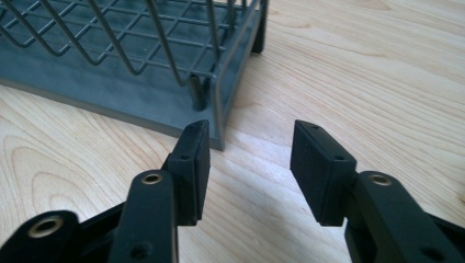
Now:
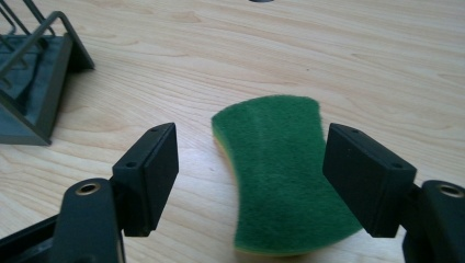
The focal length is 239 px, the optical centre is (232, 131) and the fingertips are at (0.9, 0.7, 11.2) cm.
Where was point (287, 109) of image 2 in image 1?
out of view
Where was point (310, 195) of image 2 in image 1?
out of view
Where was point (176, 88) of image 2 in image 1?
[376, 101]
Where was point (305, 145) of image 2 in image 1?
out of view
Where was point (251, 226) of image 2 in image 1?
out of view
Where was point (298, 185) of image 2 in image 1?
out of view
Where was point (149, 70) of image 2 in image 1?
[335, 69]
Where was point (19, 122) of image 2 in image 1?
[214, 122]
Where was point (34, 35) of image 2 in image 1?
[249, 8]
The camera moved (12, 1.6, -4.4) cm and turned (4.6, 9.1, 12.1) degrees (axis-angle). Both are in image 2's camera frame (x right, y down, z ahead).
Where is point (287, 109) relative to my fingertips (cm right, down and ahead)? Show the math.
In image 1: out of view, so can't triangulate
Estimated depth ≈ 16.5 cm
Right of the camera = (x - centre x) · depth / focal length = (287 - 232) · 16.5 / 239 = 3.8 cm
Down from the camera = (y - centre y) · depth / focal length = (109 - 131) · 16.5 / 239 = -1.5 cm
From the fingertips = (right, down, depth) - fingertips = (3.8, -1.5, 16.5) - (0.9, 0.7, 11.2) = (2.9, -2.2, 5.3) cm
Between the fingers? no
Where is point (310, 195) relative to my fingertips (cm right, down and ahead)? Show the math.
In image 1: out of view, so can't triangulate
Estimated depth ≈ 13.0 cm
Right of the camera = (x - centre x) · depth / focal length = (310 - 232) · 13.0 / 239 = 4.2 cm
Down from the camera = (y - centre y) · depth / focal length = (195 - 131) · 13.0 / 239 = 3.5 cm
From the fingertips = (right, down, depth) - fingertips = (4.2, 3.5, 13.0) - (0.9, 0.7, 11.2) = (3.3, 2.8, 1.8) cm
Between the fingers? no
